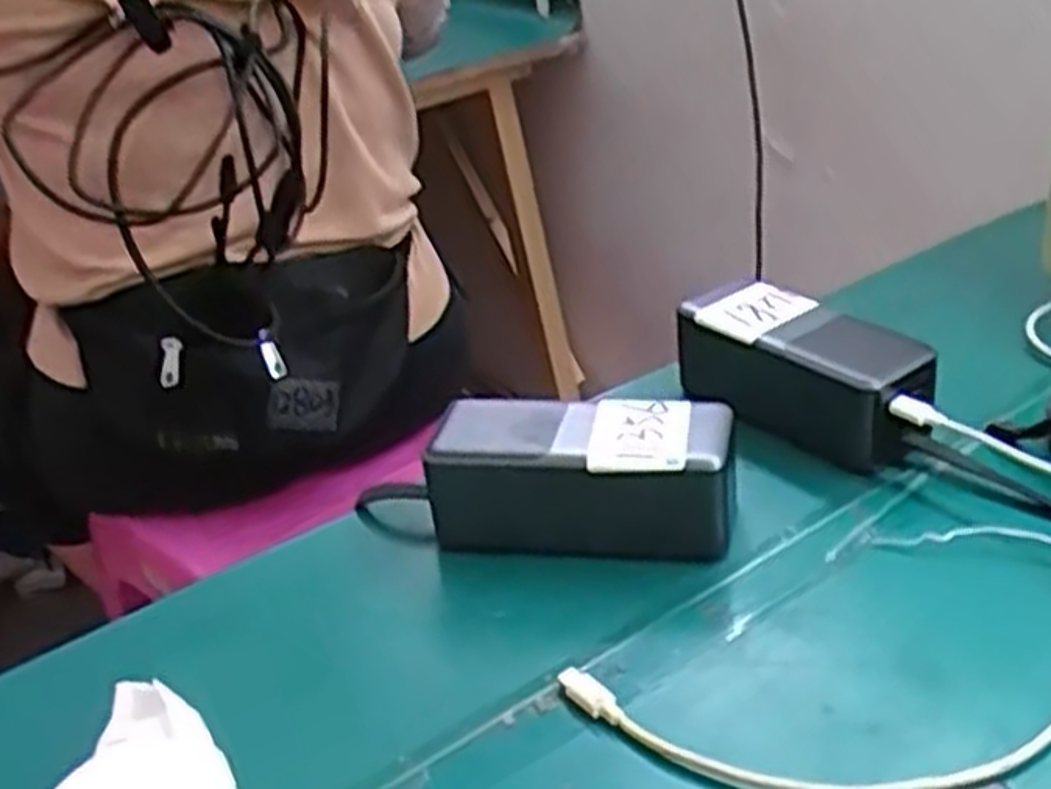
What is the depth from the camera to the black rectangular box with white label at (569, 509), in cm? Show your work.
Opposite edges: (424, 477), (734, 481)
True size parallel to the image plane ~ 13.5 cm
Apparent size = sqrt((734 - 424)**2 + (481 - 477)**2) = 310 px
Focal length ~ 1150 px
Distance = focal length * true size / apparent size = 1150 * 13.5 / 310 = 50.1 cm
